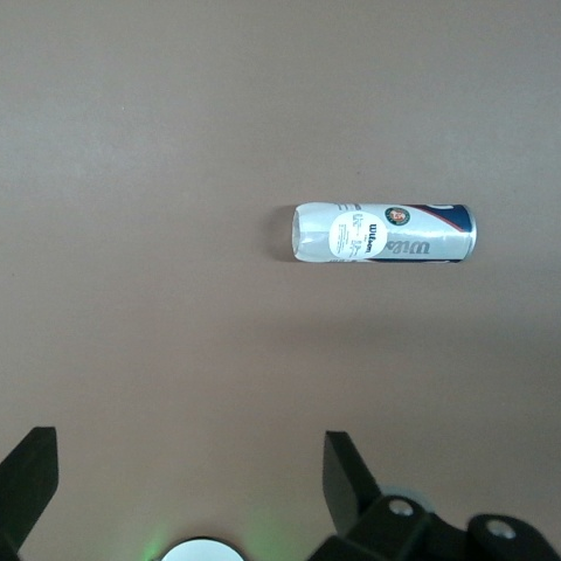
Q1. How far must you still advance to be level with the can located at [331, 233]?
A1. 15.3 in

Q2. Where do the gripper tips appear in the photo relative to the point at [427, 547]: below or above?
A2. above

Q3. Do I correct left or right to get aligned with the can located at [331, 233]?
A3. right

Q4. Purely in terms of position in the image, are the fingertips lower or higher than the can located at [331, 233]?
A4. lower

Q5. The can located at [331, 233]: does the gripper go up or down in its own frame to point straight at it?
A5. up

